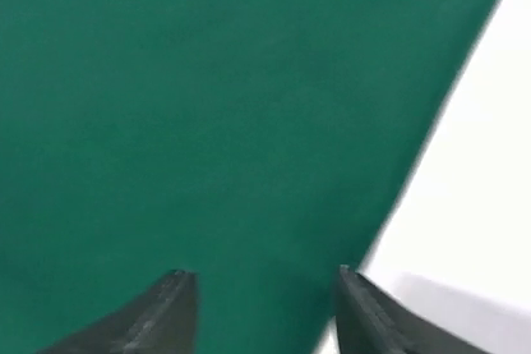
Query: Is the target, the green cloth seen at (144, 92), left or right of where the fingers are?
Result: left
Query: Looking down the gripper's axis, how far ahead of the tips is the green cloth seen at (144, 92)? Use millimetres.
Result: 108
